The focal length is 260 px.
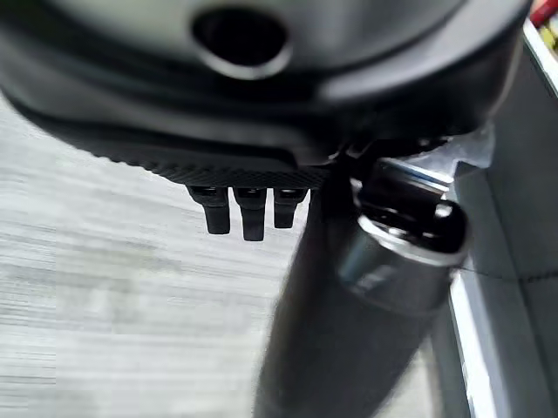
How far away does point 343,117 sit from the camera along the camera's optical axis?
0.181ft

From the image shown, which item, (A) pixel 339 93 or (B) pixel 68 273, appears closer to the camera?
(A) pixel 339 93

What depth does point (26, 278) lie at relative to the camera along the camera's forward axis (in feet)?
1.50

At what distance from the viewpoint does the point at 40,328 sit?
1.470ft

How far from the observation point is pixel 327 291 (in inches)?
2.71

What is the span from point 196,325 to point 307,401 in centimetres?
54.0

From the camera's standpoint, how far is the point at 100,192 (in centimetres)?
53.5

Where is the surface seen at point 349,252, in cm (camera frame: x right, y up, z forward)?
(1.4, -0.8, 6.3)

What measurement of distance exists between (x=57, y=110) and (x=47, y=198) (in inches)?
23.90

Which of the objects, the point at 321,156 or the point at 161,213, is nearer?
the point at 321,156

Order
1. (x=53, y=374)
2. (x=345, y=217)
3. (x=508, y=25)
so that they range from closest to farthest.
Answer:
1. (x=508, y=25)
2. (x=345, y=217)
3. (x=53, y=374)

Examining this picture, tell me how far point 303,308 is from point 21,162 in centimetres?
67.5

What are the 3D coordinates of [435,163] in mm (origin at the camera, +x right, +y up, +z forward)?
(35, 14, 64)

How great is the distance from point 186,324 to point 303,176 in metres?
0.57

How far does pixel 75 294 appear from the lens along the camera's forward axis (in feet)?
1.58

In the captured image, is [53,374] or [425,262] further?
[53,374]

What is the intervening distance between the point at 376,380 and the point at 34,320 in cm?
60.9

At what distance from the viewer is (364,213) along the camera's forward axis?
0.214 ft

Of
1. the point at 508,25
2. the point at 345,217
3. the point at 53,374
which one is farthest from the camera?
the point at 53,374

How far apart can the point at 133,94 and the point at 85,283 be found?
0.58 meters

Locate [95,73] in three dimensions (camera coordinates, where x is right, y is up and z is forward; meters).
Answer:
(-0.035, 0.026, 0.047)

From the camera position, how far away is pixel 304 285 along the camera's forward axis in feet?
0.24

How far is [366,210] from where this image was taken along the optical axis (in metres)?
0.07
